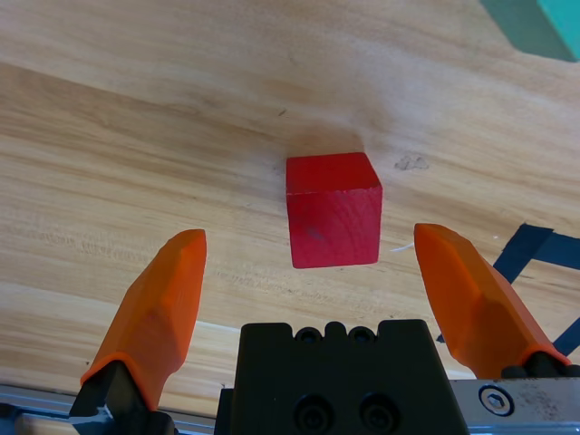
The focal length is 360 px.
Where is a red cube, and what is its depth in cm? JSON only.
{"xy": [333, 220], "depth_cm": 15.3}
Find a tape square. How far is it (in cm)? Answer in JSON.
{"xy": [535, 263], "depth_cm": 21.6}
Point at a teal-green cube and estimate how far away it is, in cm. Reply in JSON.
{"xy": [535, 25], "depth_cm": 12.5}
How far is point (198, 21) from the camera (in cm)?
14.9
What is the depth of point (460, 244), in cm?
11.5
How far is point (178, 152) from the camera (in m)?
0.180
